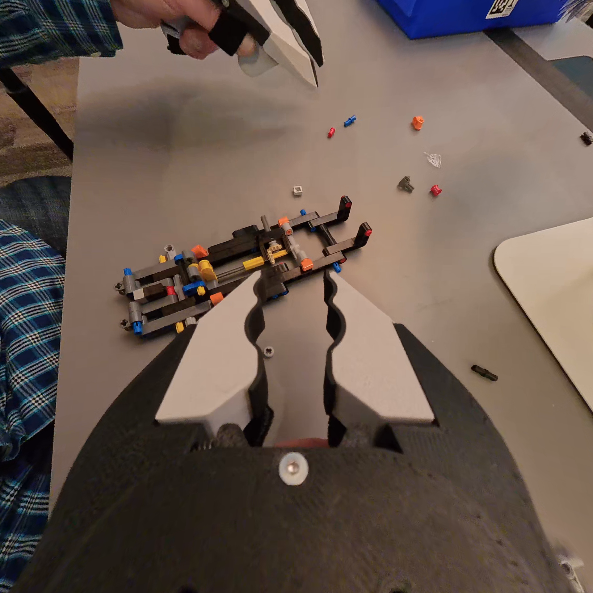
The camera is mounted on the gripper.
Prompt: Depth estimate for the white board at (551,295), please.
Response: It's roughly 20.7 centimetres from the lens.

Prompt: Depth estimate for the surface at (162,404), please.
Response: It's roughly 6.5 centimetres from the lens.

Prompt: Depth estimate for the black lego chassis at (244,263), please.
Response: It's roughly 20.3 centimetres from the lens.

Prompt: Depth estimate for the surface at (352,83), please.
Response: It's roughly 31.9 centimetres from the lens.

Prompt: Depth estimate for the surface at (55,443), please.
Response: It's roughly 15.8 centimetres from the lens.

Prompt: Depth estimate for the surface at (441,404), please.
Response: It's roughly 6.6 centimetres from the lens.

